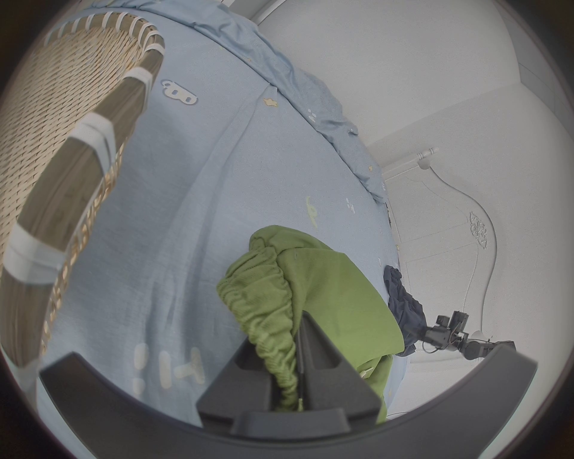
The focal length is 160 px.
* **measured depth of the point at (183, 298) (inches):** 3
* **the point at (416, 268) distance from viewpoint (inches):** 30
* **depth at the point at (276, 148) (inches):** 8
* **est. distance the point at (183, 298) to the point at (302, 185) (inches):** 8
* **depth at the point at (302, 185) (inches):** 9
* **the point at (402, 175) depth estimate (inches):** 40
